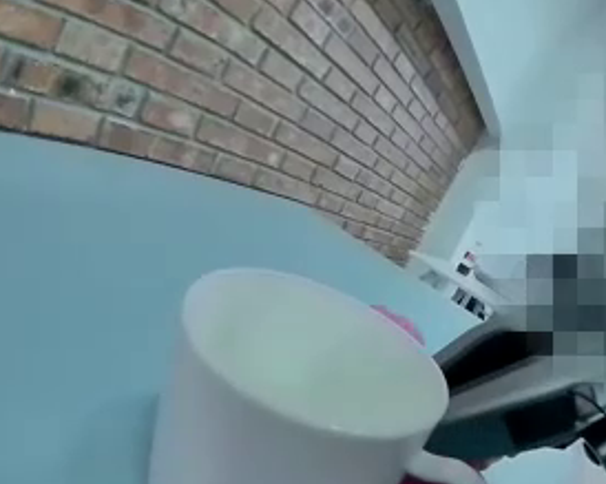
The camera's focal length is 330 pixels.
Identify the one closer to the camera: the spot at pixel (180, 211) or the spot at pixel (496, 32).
spot at pixel (180, 211)
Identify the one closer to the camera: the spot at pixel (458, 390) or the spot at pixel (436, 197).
spot at pixel (458, 390)
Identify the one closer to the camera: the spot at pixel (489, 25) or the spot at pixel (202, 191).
spot at pixel (202, 191)
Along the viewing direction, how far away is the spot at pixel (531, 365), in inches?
4.2
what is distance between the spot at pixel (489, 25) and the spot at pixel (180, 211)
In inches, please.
39.1
